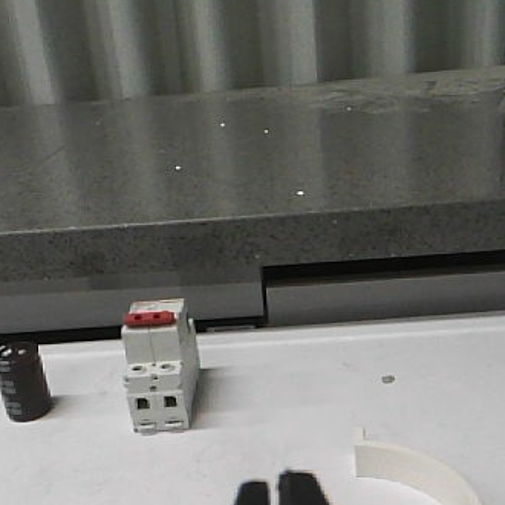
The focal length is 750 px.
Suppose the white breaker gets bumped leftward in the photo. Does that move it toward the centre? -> no
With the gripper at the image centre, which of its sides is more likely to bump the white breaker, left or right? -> left
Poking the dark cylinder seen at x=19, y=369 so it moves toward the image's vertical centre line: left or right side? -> left
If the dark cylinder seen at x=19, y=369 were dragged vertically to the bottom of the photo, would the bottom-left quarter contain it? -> yes
